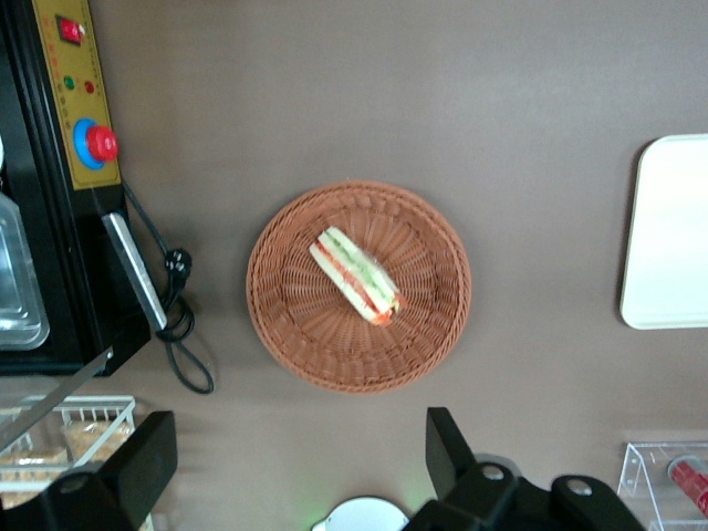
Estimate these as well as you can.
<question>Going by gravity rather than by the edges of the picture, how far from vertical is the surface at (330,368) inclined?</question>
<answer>roughly 37°</answer>
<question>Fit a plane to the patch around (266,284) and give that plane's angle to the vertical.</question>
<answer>roughly 32°</answer>
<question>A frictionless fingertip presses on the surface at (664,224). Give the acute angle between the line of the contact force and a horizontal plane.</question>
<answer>roughly 90°</answer>
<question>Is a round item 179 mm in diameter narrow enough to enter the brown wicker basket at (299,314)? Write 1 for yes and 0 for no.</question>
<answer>1</answer>
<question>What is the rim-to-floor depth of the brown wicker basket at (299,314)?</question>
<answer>roughly 42 mm</answer>
